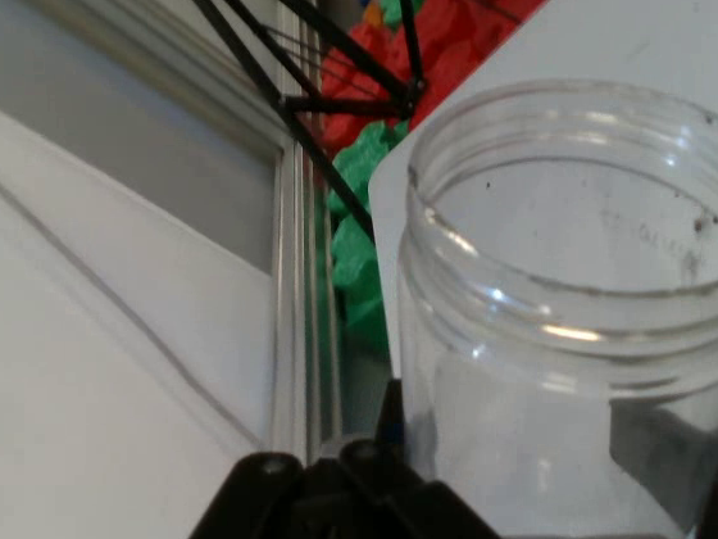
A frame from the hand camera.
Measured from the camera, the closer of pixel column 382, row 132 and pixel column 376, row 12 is pixel column 382, row 132.
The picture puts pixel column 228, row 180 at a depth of 101cm.
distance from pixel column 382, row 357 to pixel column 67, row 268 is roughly 42cm
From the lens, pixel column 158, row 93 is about 100cm away.
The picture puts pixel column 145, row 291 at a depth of 77cm.
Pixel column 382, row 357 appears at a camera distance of 100cm.
